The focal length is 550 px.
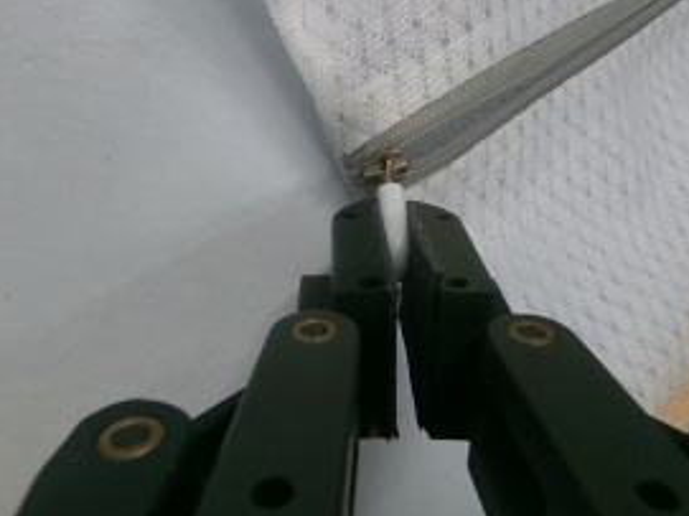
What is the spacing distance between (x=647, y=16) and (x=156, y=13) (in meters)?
0.144

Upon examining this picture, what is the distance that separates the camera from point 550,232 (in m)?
0.140

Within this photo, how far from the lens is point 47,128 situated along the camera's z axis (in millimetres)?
105

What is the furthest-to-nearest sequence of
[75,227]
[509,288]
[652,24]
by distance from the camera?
[652,24] → [509,288] → [75,227]

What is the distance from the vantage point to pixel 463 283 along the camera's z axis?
3.19 inches

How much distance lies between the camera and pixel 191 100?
0.380ft

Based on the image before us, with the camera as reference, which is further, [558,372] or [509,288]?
[509,288]

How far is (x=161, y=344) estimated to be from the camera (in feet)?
0.334

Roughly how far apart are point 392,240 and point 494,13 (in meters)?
0.072

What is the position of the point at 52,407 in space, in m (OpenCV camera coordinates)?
(-0.050, 0.025, 0.094)

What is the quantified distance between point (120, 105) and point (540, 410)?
0.315 feet

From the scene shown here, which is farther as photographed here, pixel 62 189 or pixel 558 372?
pixel 62 189

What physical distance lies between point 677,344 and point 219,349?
0.120m

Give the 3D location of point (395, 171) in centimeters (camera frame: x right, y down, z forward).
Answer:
(1.0, -1.8, 11.3)

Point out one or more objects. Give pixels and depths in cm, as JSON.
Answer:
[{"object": "brass slider", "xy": [395, 169], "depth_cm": 11.3}]

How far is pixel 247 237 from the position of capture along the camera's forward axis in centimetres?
11.2

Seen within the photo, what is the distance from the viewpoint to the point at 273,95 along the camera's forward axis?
0.401 ft

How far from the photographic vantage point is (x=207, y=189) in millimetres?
112
